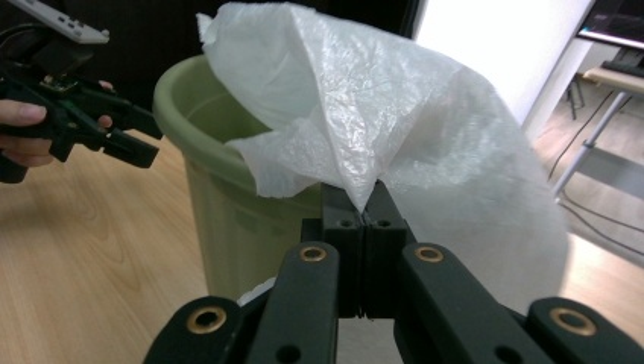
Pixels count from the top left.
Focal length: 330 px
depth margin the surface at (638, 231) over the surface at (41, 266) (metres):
1.447
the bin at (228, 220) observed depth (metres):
0.156
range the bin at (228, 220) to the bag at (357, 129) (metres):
0.081
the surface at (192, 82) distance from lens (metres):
0.217
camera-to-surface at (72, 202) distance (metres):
0.366
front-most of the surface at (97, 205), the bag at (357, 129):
bag at (357, 129)
